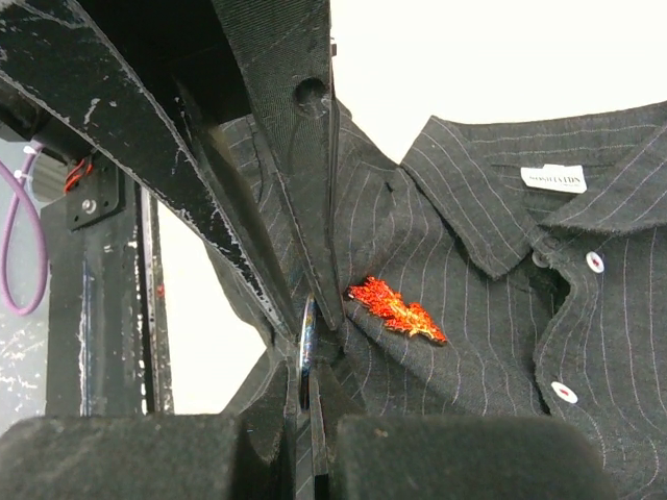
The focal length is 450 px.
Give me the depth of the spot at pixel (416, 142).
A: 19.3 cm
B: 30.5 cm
B

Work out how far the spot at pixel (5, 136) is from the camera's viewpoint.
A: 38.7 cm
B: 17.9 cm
A

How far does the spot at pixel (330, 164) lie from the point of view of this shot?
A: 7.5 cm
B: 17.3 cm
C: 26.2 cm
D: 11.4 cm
D

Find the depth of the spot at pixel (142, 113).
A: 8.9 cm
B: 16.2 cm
A

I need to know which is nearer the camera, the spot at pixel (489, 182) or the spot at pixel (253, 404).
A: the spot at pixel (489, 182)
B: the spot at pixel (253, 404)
B

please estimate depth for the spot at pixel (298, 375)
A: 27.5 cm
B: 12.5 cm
B

